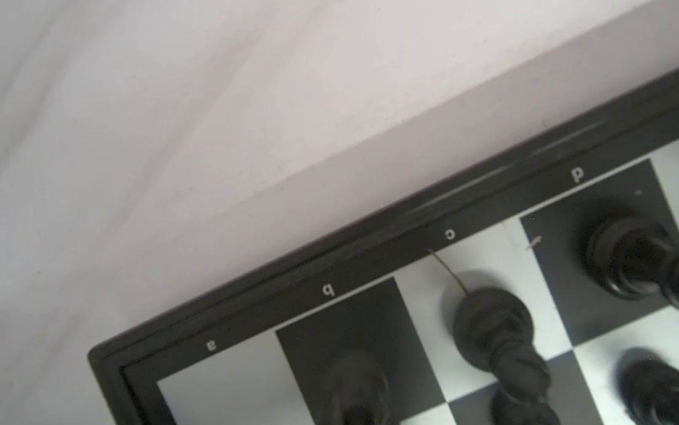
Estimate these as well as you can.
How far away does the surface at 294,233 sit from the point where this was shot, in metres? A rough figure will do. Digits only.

0.13

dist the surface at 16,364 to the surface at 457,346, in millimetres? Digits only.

146

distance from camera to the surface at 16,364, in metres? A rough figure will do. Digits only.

0.15

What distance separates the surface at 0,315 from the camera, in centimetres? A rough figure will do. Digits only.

15

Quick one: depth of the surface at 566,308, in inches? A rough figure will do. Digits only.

4

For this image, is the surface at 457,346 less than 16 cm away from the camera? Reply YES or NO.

YES

